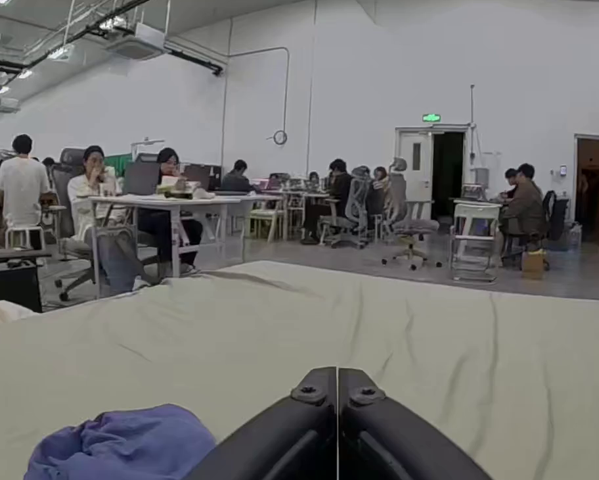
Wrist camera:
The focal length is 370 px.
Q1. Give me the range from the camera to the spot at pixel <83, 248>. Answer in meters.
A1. around 2.37 meters

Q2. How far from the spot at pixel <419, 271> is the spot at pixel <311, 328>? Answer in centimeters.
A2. around 308 centimeters

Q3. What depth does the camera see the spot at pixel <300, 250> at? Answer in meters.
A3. around 4.92 meters

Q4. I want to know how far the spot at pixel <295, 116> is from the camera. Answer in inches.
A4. around 316 inches

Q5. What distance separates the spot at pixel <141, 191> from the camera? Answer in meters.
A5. around 2.38 meters

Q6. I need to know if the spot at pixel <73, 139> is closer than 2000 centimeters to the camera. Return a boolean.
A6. true

